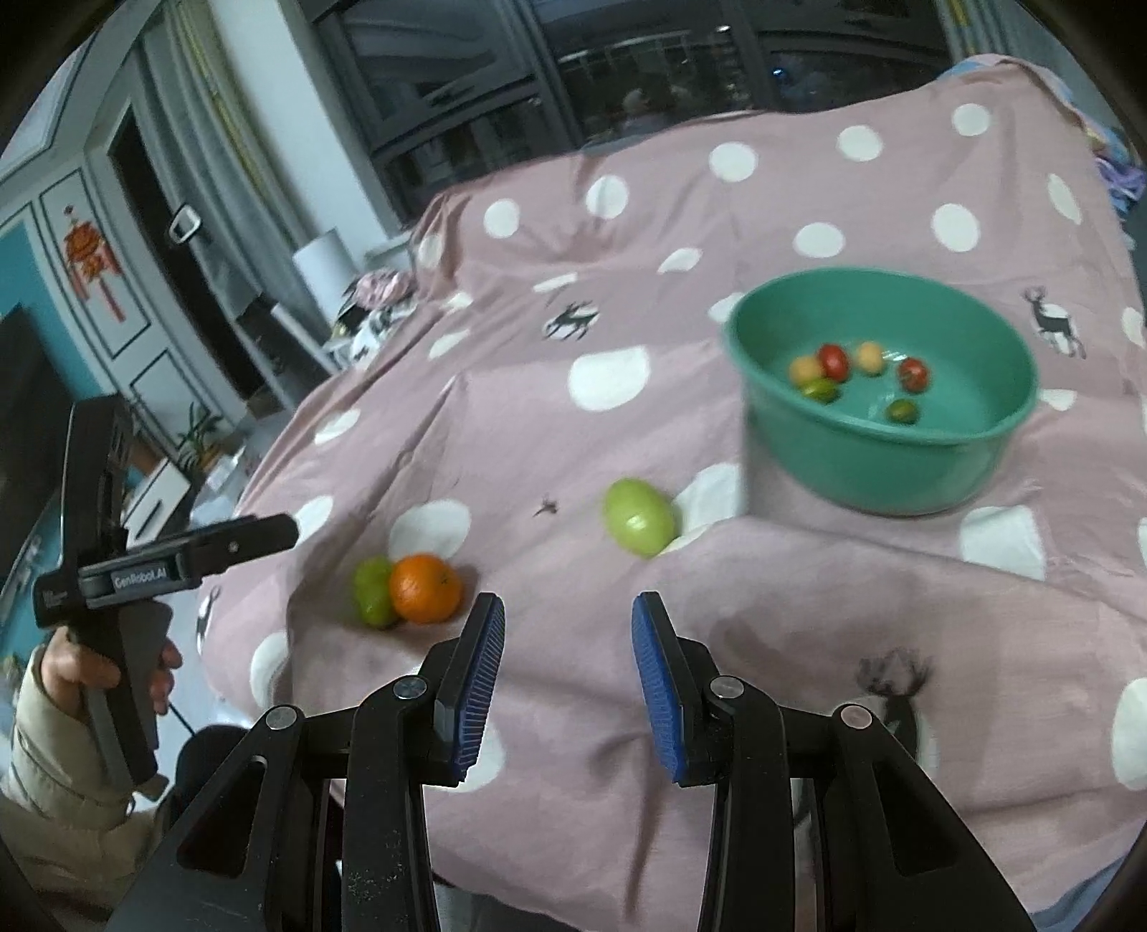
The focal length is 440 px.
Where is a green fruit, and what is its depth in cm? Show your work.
Location: (639, 515)
Edge pixels: (615, 539), (660, 494)
Apparent size = √((660 - 615)² + (539 - 494)²) = 64 px
Physical size ≈ 3.4 cm
Depth = focal length · physical size / apparent size = 440 · 3.4 / 64 = 23.4 cm
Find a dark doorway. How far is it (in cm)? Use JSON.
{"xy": [229, 350], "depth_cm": 185.7}
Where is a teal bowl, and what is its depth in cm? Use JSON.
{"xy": [846, 451], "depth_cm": 17.5}
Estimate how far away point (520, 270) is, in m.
0.676
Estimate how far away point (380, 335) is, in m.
0.791
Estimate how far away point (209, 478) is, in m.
0.884
